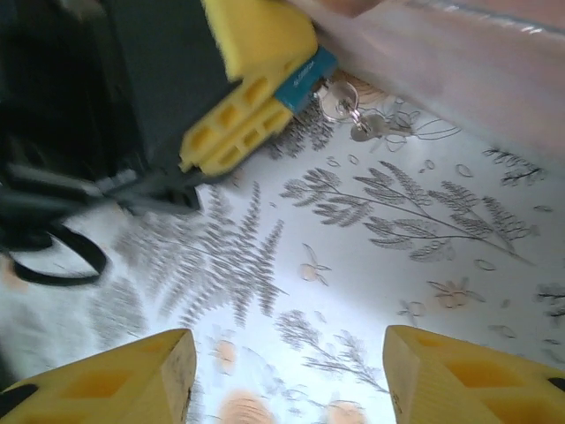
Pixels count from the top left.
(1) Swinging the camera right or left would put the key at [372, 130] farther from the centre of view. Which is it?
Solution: left
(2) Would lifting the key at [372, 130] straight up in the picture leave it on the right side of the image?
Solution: yes
